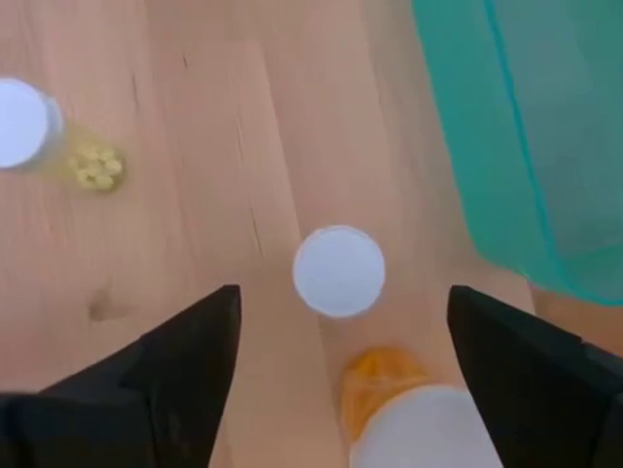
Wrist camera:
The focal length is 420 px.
> Going by the picture, should the wider-capped orange bottle at (412,415) be shifted left or right to make it more off-centre?
right
> For a grab at the centre of this view, which way should the robot correct to get the wider-capped orange bottle at (412,415), left or right?
right
